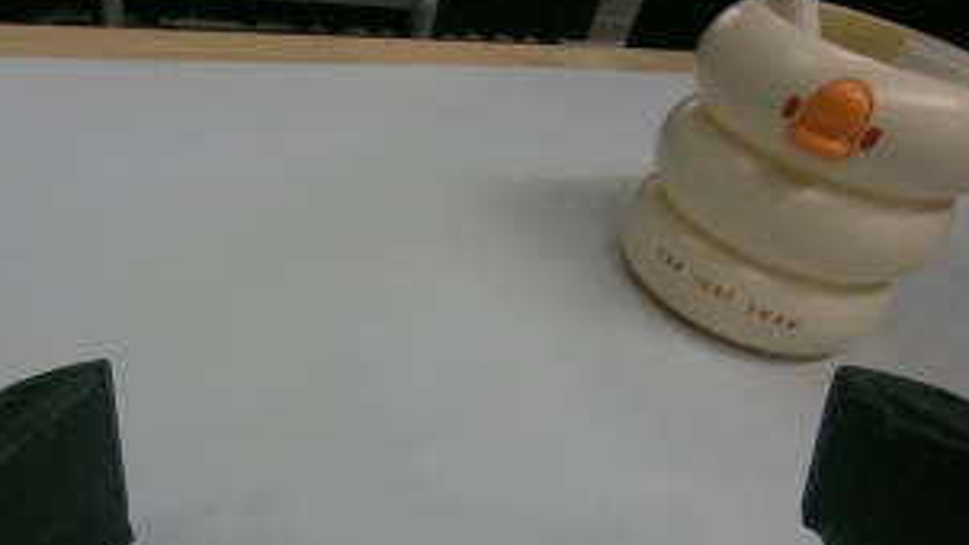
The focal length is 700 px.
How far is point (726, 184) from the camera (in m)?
0.224
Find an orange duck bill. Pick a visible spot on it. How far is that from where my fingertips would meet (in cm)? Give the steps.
Where the fingertips would meet: pixel (457, 409), depth ≈ 11.4 cm
Orange duck bill: pixel (832, 117), depth ≈ 19.5 cm
Forward = object depth − fingertip depth = 19.5 − 11.4 = 8.1 cm
Right of the fingertips ≈ 11.3 cm
Down from the fingertips ≈ -7.7 cm
Total distance = √(forward² + right² + down²) = √(8.1² + 11.3² + (-7.7)²) = 15.9 cm
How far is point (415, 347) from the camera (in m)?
0.220
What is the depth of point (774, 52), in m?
0.205
